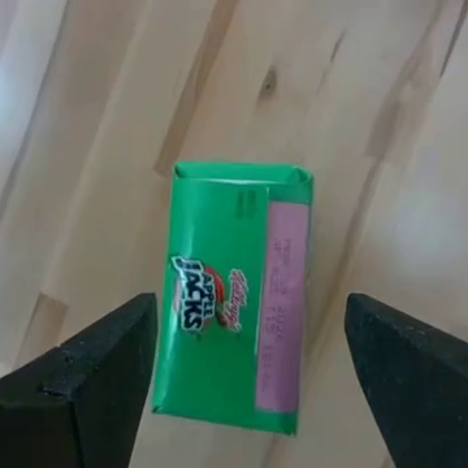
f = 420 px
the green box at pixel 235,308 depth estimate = 11.1 cm
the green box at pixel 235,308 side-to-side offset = left by 0.4 cm
